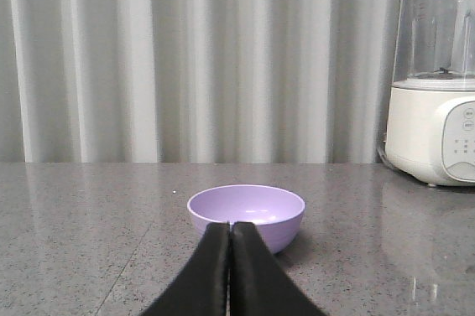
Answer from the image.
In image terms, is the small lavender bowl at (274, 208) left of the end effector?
No.

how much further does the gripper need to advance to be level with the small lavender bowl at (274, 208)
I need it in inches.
13.9 inches.

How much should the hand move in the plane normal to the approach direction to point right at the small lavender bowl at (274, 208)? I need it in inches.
Right: 2.2 inches, then down: 7.3 inches.

